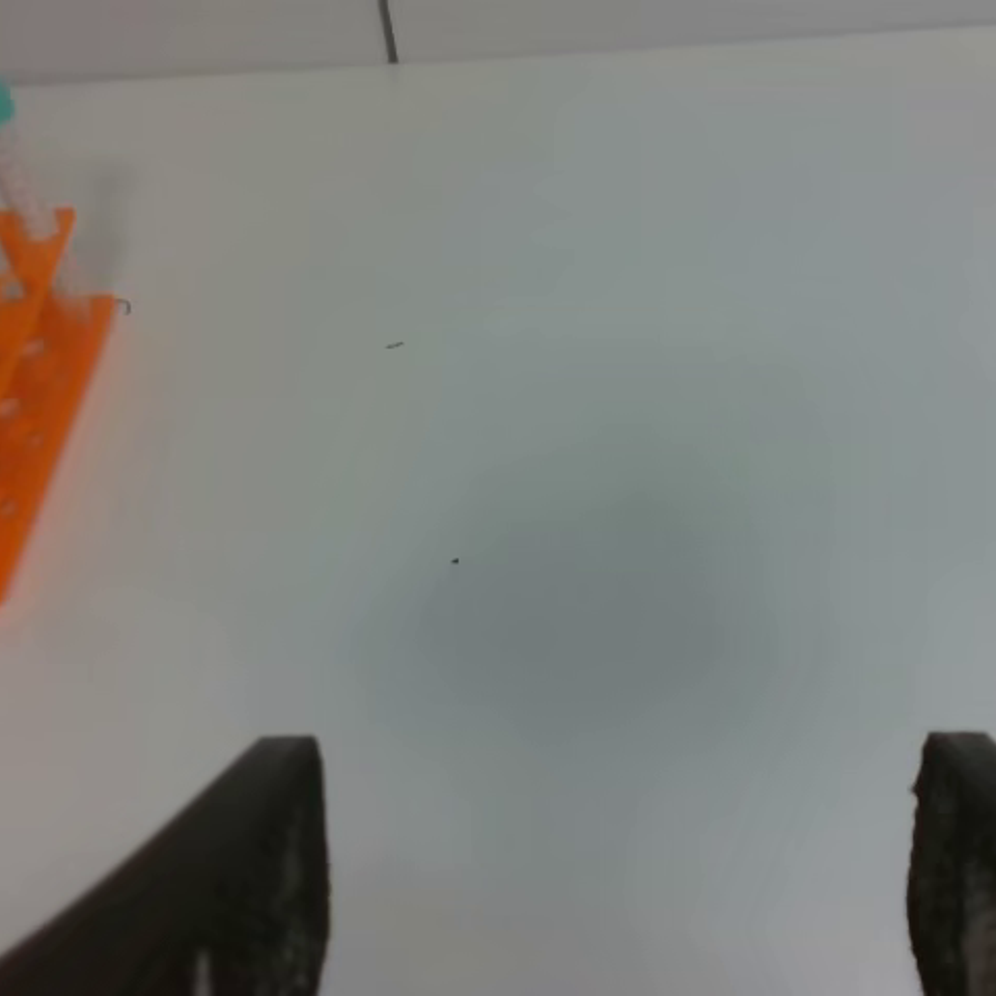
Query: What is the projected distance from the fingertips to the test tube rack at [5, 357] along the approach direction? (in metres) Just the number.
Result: 0.354
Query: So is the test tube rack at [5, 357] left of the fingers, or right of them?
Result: left
